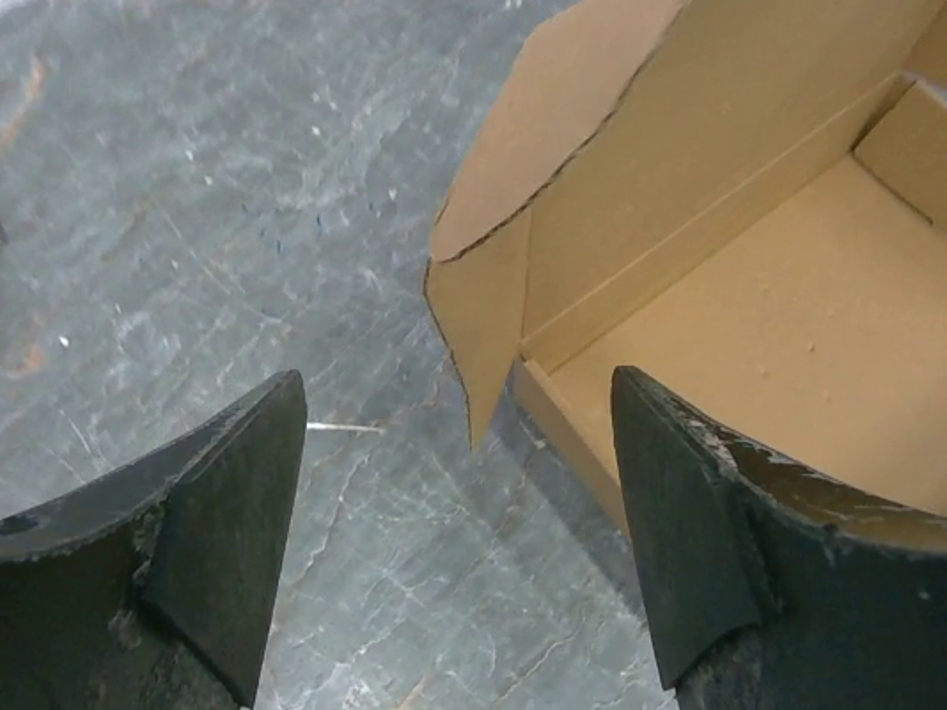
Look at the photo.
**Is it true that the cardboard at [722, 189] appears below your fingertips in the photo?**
No.

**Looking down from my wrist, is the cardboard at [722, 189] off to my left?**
No.

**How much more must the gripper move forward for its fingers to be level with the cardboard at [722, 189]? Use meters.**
About 0.158 m.

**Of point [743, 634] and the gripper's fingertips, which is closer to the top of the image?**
The gripper's fingertips.

